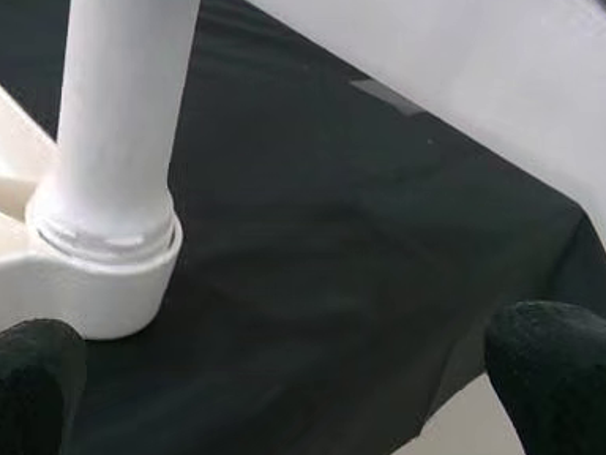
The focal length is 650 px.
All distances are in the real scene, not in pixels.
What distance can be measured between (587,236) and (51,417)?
0.470m

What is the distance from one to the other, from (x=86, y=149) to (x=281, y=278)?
0.125 meters

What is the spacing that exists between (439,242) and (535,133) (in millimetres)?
190

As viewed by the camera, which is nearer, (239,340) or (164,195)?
(164,195)

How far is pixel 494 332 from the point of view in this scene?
0.326ft

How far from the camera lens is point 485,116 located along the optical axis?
53.8cm

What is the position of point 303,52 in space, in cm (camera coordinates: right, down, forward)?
(0.0, -14.9, 55.9)

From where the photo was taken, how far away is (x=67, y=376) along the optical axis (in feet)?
0.285

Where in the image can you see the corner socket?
(104, 266)

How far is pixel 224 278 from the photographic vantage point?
28.5cm

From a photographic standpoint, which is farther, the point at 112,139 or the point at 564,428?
the point at 112,139

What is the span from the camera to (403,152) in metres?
0.467

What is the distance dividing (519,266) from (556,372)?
1.113 feet

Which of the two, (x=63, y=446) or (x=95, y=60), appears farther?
(x=95, y=60)

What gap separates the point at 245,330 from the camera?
0.263m

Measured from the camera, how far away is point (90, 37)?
184mm

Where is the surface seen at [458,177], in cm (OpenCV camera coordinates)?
(10.7, -3.4, 46.0)

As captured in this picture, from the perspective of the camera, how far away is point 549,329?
0.297 feet
